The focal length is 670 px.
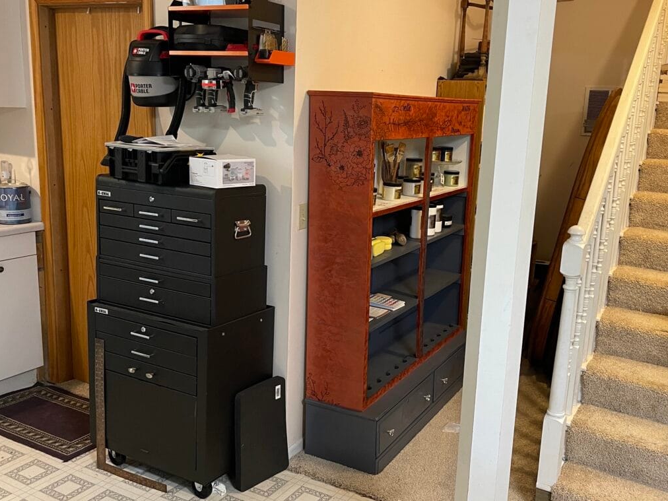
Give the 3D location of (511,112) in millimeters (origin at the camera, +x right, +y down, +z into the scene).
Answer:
(438, -341, 1647)

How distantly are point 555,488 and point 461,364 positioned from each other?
1.35 m

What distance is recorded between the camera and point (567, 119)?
15.7 ft

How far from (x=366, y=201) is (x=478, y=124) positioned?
4.73ft

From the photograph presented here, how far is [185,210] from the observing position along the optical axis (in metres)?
2.59

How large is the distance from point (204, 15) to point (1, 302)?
6.06 ft

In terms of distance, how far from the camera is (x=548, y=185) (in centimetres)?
492

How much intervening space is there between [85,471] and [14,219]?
1.40m

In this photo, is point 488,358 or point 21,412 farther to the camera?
point 21,412

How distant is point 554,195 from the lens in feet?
16.1

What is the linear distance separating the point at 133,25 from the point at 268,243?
128 cm

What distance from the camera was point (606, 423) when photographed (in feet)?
9.10

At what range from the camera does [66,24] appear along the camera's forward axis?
11.2 feet

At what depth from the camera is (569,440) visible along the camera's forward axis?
9.02ft

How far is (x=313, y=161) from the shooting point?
2865 millimetres

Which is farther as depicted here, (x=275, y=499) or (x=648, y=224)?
(x=648, y=224)

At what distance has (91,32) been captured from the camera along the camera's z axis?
333cm

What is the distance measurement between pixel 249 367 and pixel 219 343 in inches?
9.5

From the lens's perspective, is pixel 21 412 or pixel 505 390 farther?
pixel 21 412

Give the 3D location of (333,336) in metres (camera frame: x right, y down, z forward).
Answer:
(0.00, 0.39, 2.99)

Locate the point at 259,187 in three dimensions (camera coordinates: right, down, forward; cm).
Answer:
(-31, -26, 273)

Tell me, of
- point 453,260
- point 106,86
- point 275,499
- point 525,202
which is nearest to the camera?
point 525,202

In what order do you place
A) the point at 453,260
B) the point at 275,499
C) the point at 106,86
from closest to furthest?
1. the point at 275,499
2. the point at 106,86
3. the point at 453,260
